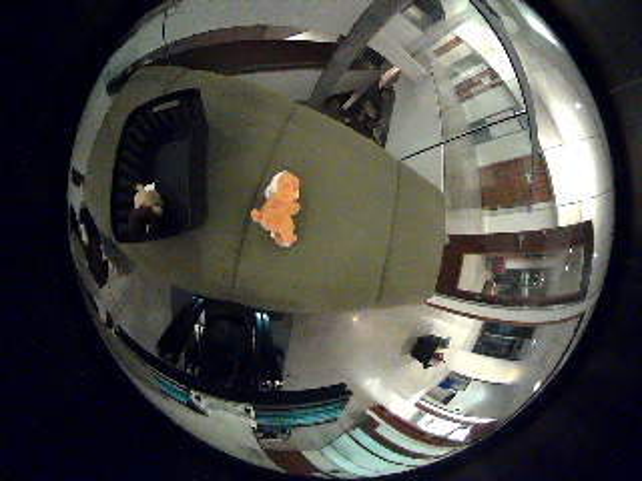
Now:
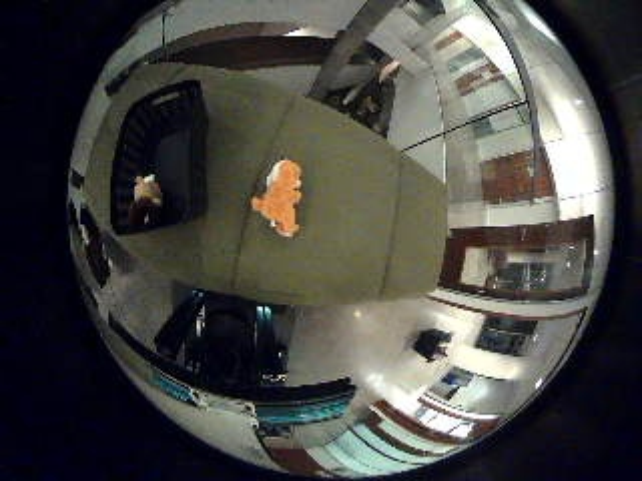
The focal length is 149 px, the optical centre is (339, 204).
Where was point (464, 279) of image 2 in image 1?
[461, 285]
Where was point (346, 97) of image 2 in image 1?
[345, 102]
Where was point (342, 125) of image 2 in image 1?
[341, 134]
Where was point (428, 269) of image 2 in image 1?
[425, 276]
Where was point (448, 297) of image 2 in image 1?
[445, 303]
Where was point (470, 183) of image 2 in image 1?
[468, 190]
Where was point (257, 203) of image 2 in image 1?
[257, 215]
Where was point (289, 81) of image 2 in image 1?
[290, 86]
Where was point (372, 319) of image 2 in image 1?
[369, 325]
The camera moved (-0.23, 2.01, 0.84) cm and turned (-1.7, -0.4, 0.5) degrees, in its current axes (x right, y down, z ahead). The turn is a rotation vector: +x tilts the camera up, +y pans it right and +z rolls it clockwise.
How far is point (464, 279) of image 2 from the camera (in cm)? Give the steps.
Same point in image 1: (461, 285)
Lens distortion: too large to triangulate
Depth by eye ≈ 133.6 cm
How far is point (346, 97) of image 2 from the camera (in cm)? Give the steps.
Same point in image 1: (345, 102)
Lens distortion: too large to triangulate
Depth by eye ≈ 475.8 cm
